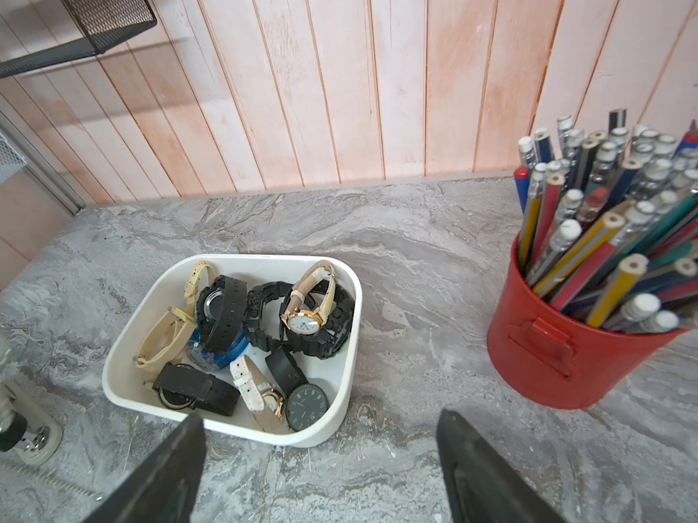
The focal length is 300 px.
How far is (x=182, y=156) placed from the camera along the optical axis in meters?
0.530

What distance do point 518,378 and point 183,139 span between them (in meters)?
0.573

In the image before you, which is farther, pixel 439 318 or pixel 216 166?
pixel 216 166

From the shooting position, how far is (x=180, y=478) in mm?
76

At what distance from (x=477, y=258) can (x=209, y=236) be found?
0.411 m

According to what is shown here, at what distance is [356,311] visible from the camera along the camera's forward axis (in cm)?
27.0

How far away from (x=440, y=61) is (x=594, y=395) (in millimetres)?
360

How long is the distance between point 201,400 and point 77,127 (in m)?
0.567

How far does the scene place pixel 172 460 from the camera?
7.3 cm

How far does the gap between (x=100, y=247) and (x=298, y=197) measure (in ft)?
1.287

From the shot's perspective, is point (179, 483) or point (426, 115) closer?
point (179, 483)

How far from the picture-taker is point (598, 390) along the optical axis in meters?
0.232

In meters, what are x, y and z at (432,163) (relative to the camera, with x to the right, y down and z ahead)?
(0.124, -0.140, 0.471)

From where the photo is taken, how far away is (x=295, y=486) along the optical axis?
256 mm

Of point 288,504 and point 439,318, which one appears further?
point 439,318

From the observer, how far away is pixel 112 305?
435 mm

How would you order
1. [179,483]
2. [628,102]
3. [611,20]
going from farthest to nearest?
[628,102]
[611,20]
[179,483]

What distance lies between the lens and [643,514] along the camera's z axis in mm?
218

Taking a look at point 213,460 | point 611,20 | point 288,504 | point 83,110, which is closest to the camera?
point 288,504

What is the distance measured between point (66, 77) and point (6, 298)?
37.9cm

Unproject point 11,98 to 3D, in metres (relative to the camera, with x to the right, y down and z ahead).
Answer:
(-0.611, -0.276, 0.494)

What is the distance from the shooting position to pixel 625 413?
0.833ft

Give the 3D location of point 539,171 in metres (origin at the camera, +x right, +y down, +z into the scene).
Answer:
(0.102, -0.045, 0.171)
